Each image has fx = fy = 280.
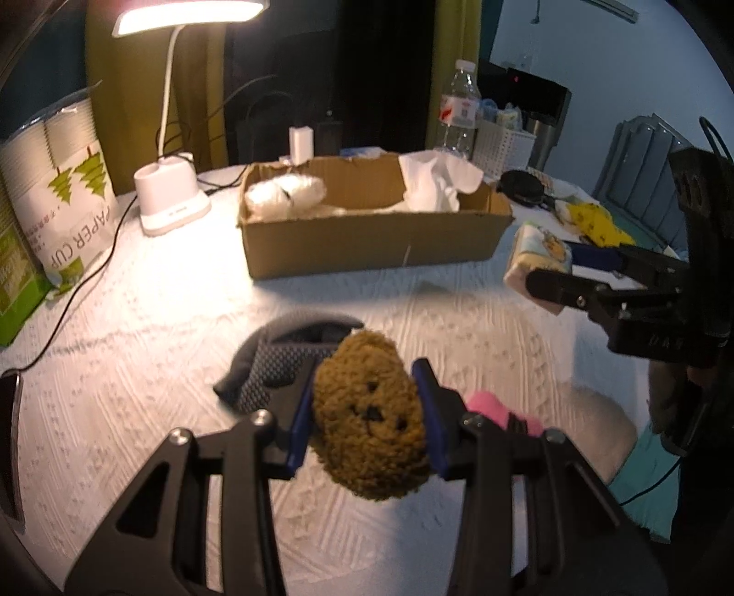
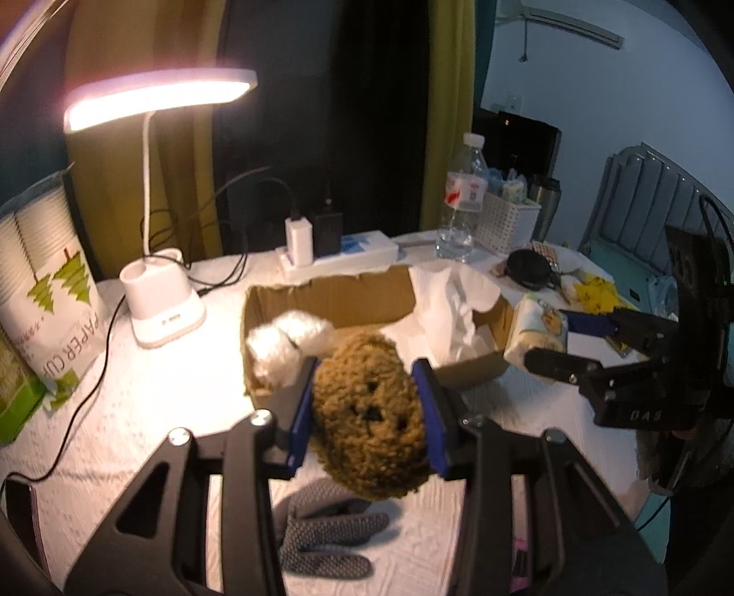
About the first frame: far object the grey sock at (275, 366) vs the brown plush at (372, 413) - the grey sock
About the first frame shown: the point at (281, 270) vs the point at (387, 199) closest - the point at (281, 270)
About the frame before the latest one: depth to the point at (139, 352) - 0.174m
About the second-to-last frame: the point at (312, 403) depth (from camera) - 0.097m
